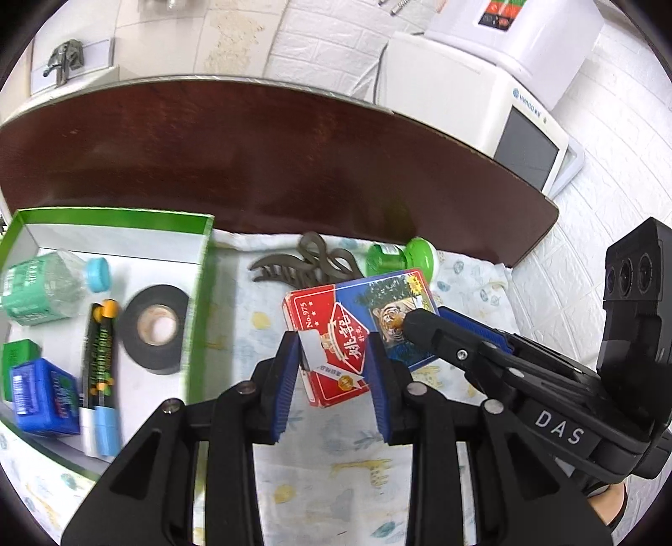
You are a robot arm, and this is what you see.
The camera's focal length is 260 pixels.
Pixel [300, 204] lies at roughly 22.5cm from the camera.
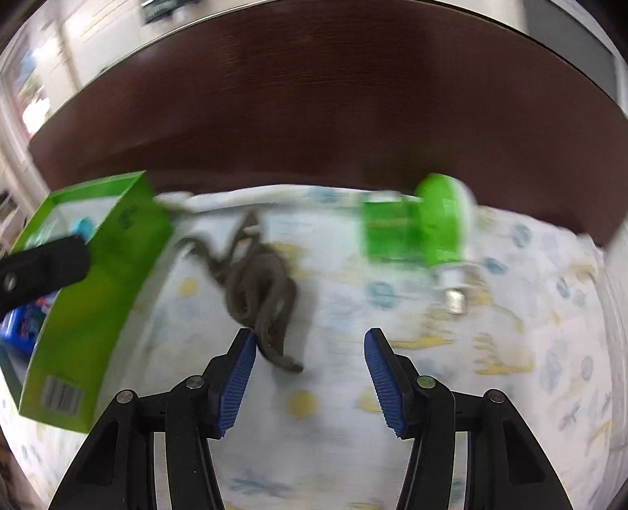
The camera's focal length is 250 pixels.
Pixel [205, 139] lies at roughly 16.6cm from the camera.
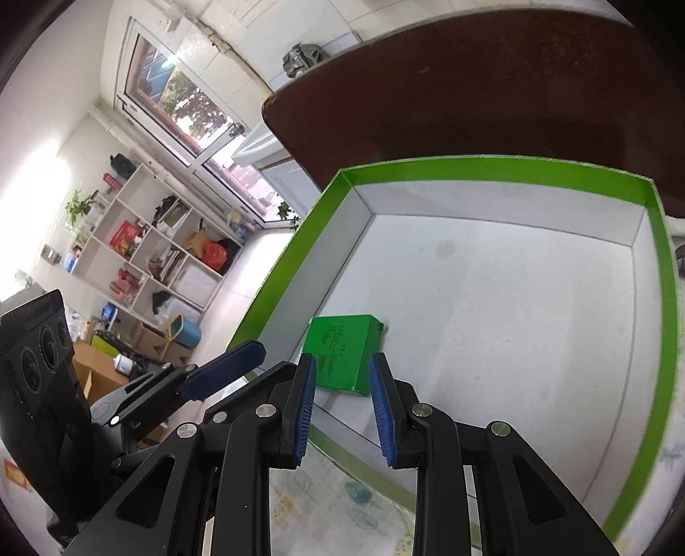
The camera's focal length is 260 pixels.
Pixel [513, 345] lies at roughly 13.5cm from the camera.
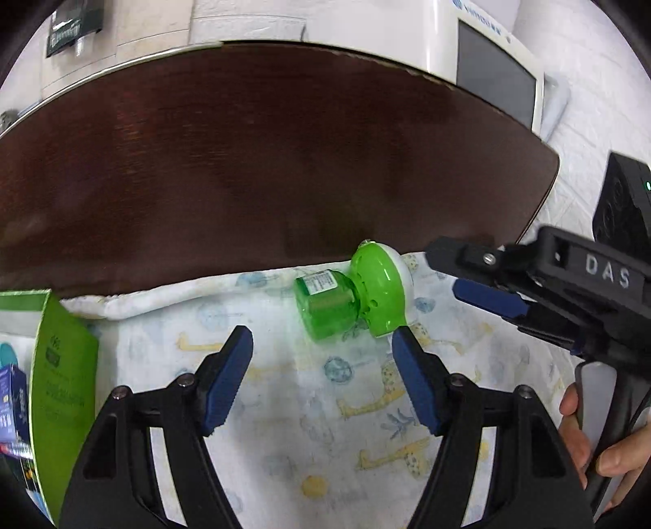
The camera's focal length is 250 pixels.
Pixel [252, 91] lies at roughly 9.3cm from the camera.
